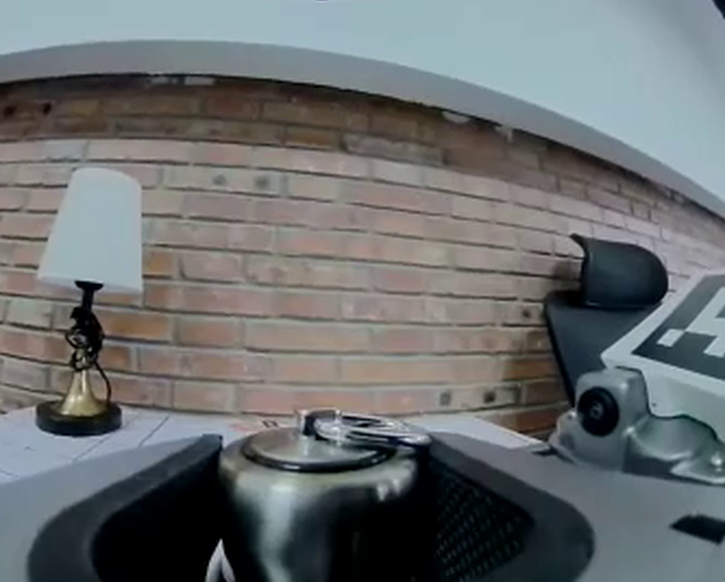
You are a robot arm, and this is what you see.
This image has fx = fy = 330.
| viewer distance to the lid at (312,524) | 7.9 centimeters. |
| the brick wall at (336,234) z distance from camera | 63.7 centimeters. |
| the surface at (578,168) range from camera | 87.5 centimeters. |
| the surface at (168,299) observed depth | 53.1 centimeters. |
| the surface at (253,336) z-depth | 56.9 centimeters. |
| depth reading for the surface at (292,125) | 64.0 centimeters. |
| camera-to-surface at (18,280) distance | 43.9 centimeters. |
